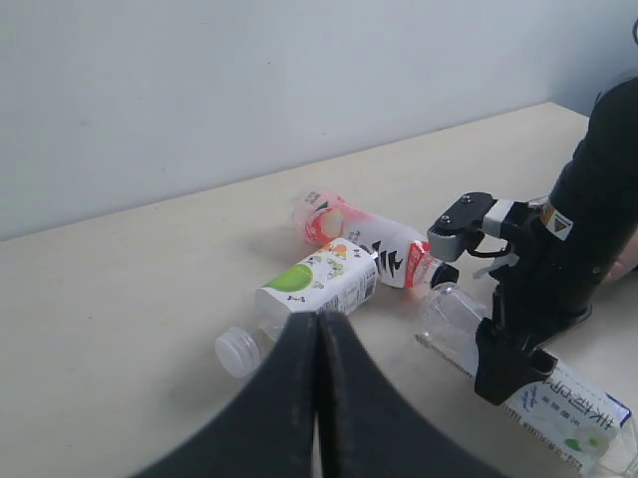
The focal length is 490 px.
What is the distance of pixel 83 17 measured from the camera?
0.51 m

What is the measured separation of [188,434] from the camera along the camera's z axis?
393mm

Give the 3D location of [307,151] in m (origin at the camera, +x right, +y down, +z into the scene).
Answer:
(-0.015, -0.100, 0.749)

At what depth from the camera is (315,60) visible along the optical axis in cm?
67.0

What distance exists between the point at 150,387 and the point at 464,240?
0.962ft

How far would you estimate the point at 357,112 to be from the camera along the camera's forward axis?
75.7 cm

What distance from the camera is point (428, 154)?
79.3 centimetres

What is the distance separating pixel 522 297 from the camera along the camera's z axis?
1.198 ft

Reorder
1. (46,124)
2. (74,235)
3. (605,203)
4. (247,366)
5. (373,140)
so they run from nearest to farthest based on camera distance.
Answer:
(605,203)
(247,366)
(46,124)
(74,235)
(373,140)

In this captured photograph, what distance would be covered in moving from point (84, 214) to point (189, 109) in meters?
0.19

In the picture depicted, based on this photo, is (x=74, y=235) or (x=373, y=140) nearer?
(x=74, y=235)

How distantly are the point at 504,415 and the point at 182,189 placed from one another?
474 mm

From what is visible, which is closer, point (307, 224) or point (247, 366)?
point (247, 366)

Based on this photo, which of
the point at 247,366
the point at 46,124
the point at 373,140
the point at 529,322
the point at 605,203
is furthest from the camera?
the point at 373,140

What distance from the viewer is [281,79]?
2.165 feet

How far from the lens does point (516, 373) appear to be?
36.9 centimetres

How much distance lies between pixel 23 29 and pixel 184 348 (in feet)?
1.15

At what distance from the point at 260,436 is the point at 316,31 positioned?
64.2 cm

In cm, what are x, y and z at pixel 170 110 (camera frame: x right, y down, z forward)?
(-18.0, -13.2, 60.6)

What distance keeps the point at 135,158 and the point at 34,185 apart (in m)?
0.11

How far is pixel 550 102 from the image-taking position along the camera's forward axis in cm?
99.4

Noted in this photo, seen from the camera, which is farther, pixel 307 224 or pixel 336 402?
pixel 307 224

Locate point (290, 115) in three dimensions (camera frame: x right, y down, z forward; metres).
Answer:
(-0.038, -0.145, 0.697)
